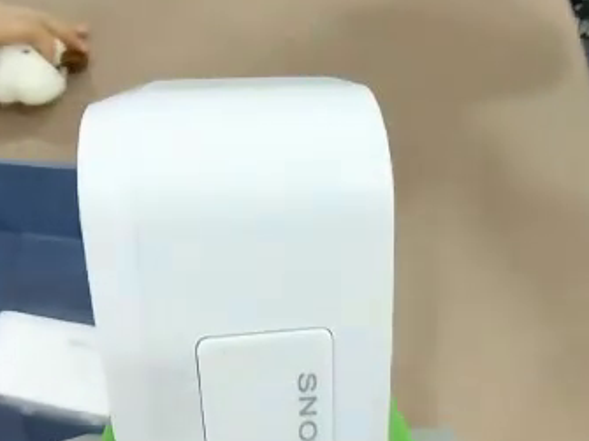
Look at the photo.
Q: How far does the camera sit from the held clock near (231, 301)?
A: 8.9 centimeters, roughly.
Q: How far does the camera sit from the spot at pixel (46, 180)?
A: 37.3 centimeters, roughly.
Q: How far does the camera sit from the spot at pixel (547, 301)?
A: 43.8 centimeters, roughly.
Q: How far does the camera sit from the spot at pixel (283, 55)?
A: 54.3 centimeters, roughly.
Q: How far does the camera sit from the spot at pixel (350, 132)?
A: 8.9 centimeters, roughly.
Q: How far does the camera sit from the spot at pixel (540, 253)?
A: 45.7 centimeters, roughly.
